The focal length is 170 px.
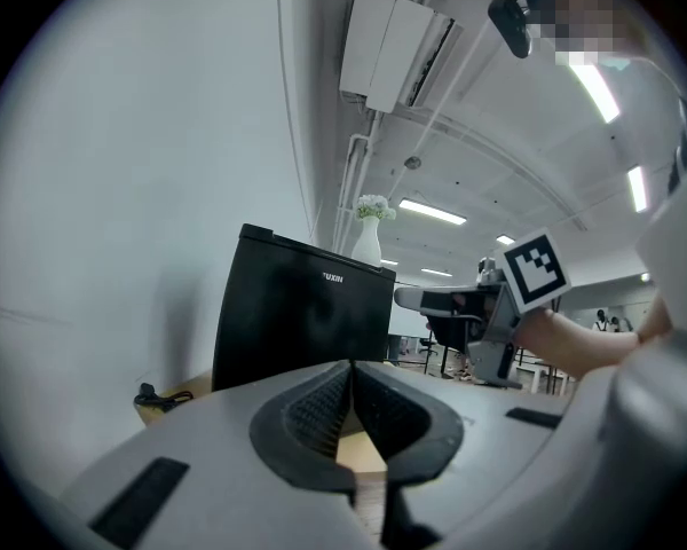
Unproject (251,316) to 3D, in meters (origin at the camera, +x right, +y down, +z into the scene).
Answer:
(-0.178, 0.080, 0.309)

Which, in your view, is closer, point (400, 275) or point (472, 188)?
point (472, 188)

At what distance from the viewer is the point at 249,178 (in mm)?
689

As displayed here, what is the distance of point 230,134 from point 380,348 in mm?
873

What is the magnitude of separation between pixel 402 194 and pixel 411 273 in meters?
2.695

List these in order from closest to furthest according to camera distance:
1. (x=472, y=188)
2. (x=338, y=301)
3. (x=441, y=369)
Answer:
(x=338, y=301) → (x=472, y=188) → (x=441, y=369)

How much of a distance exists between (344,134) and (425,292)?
9.872 feet

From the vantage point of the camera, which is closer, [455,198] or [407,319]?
[407,319]

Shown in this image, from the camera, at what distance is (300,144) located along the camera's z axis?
3.808 feet

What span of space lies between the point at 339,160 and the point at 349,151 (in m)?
1.279

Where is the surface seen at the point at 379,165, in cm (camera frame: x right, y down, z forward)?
(65.5, -203.9, 286.4)

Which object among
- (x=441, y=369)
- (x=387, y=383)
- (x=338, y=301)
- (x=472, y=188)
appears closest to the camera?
(x=387, y=383)

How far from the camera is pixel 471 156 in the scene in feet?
6.710

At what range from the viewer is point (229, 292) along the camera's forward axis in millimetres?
295

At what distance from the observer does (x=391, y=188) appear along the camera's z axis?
3.406 m

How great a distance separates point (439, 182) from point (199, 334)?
3.913m

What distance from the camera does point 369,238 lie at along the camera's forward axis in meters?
0.591

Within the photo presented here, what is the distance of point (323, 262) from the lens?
1.257 ft

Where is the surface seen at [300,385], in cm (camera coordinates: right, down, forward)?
(-2.1, 5.3, 7.3)

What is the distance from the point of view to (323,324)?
37.4cm

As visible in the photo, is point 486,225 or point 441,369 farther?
point 486,225

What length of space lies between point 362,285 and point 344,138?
2.887 metres

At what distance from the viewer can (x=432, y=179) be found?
2850mm
